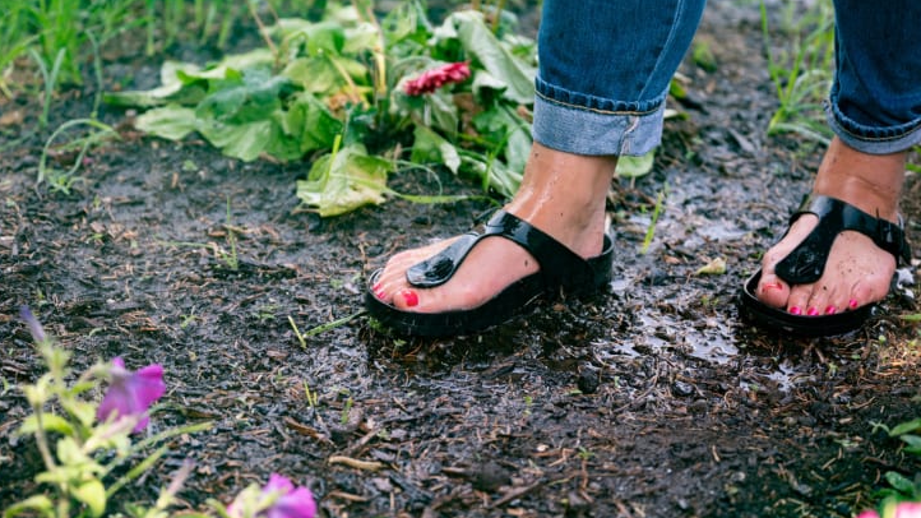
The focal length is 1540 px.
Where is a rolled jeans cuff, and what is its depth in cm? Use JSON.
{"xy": [596, 128], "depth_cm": 142.3}
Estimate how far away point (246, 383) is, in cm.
143.6
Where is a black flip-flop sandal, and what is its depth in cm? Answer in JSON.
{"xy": [512, 297], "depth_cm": 151.3}
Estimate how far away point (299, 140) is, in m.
1.835
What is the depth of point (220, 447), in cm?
134.8
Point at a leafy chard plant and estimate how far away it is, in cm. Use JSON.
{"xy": [360, 102], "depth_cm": 183.6}
